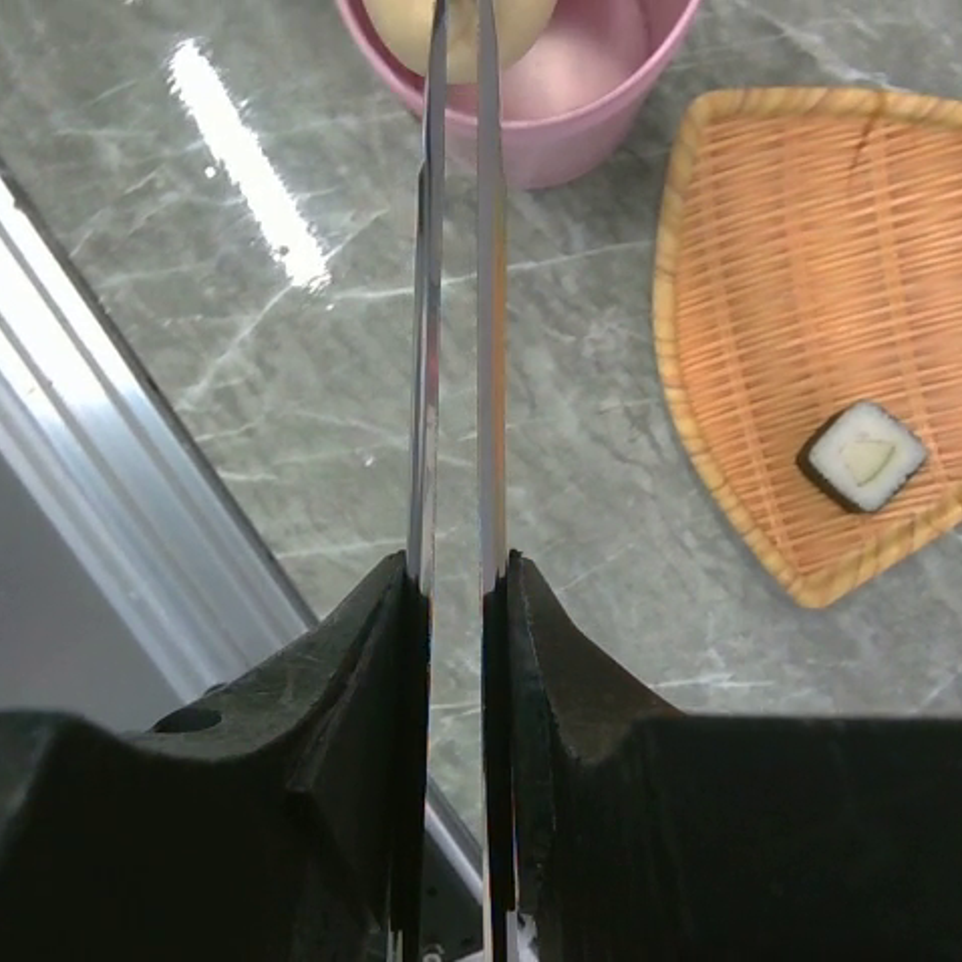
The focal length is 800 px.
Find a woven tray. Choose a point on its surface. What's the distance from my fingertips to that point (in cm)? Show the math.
Where the fingertips would meet: at (457, 573), depth ≈ 14.9 cm
Woven tray: at (902, 252), depth ≈ 35.4 cm
Forward = object depth - fingertip depth = 35.4 - 14.9 = 20.5 cm
Right of the fingertips ≈ 19.3 cm
Down from the fingertips ≈ -11.8 cm
Total distance = √(forward² + right² + down²) = √(20.5² + 19.3² + (-11.8)²) = 30.5 cm
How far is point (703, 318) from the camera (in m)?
0.36
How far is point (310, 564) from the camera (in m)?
0.42
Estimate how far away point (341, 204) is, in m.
0.38
